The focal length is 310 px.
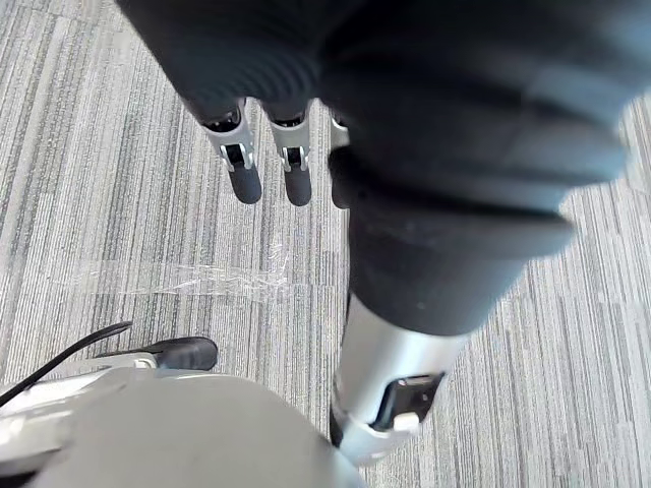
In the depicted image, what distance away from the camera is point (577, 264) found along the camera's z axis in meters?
1.045

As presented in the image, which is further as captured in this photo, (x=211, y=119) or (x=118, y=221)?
(x=118, y=221)

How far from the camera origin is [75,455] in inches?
3.93

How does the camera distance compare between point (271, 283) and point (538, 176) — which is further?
point (271, 283)

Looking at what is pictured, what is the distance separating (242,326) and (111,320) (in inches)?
8.03

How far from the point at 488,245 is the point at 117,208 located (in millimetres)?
624

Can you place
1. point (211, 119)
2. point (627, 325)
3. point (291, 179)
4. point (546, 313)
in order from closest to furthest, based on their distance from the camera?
point (211, 119), point (291, 179), point (546, 313), point (627, 325)

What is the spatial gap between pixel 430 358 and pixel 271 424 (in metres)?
0.097

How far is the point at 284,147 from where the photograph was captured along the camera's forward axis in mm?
133

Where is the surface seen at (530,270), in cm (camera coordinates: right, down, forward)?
(59.2, 5.2, 93.5)

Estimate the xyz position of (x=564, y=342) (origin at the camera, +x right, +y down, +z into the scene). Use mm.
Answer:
(695, 268, 937)

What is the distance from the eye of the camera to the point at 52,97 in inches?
20.36

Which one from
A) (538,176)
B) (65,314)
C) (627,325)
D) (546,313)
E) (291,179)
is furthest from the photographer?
(627,325)

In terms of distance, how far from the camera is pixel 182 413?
0.421 ft

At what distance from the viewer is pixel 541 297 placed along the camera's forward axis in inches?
36.74

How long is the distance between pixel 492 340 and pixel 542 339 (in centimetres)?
20.7

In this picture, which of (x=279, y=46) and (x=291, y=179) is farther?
(x=291, y=179)

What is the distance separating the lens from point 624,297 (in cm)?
113.3

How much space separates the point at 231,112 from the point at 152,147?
1.897ft

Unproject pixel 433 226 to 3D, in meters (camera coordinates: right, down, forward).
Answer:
(0.015, -0.004, 0.047)

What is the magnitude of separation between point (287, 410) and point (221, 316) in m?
0.455

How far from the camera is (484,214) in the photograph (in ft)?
0.147

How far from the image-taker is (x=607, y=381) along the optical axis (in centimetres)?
99.5
